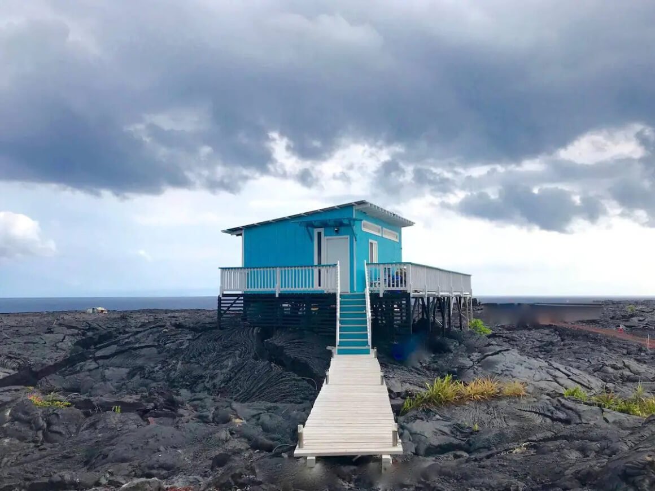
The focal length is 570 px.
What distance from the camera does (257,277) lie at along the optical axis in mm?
21953

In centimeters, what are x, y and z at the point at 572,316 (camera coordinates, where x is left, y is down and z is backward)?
(-1689, 493, -3922)

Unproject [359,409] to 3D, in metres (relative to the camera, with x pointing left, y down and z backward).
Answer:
(-0.77, 3.90, -13.50)

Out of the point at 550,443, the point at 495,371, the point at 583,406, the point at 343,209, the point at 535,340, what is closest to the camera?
the point at 550,443

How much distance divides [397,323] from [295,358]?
14.3 ft

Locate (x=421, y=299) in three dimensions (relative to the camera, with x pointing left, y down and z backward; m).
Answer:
(-4.26, 2.47, -25.73)

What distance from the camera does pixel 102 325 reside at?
94.6ft

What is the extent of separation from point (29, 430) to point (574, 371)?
53.1ft

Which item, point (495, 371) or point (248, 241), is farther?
point (248, 241)

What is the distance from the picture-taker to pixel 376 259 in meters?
23.7

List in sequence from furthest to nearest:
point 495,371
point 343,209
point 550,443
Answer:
point 343,209 → point 495,371 → point 550,443

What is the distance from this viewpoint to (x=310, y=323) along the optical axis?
2112 cm

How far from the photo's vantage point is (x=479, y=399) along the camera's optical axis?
14.7 metres

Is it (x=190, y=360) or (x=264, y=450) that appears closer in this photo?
(x=264, y=450)

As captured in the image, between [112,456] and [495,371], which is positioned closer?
[112,456]

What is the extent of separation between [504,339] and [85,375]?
58.9ft

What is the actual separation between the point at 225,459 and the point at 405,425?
4.19 m

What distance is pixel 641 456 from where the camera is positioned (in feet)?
30.3

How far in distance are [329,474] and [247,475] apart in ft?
5.34

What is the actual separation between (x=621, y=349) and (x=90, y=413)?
70.9 feet

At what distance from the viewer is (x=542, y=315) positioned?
122ft

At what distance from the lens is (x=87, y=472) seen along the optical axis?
11.9m

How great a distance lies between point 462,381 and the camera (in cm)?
1688
